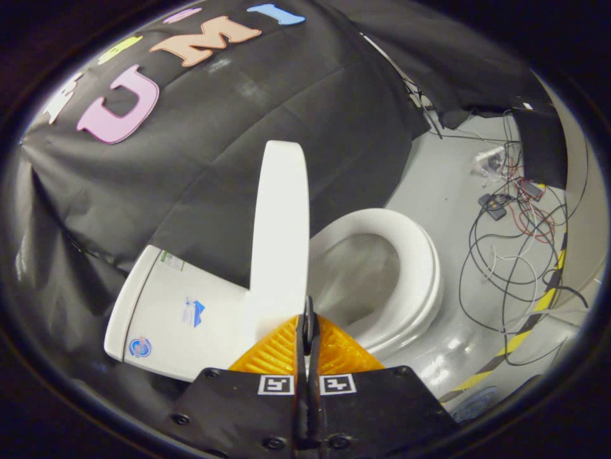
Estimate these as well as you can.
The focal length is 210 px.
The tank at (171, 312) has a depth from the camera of 321 mm.
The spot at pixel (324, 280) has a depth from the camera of 469 mm.
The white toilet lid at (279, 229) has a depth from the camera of 135 mm.
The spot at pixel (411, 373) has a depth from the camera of 57 mm.
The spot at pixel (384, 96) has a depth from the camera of 701 mm.
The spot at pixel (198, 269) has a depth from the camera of 479 mm.
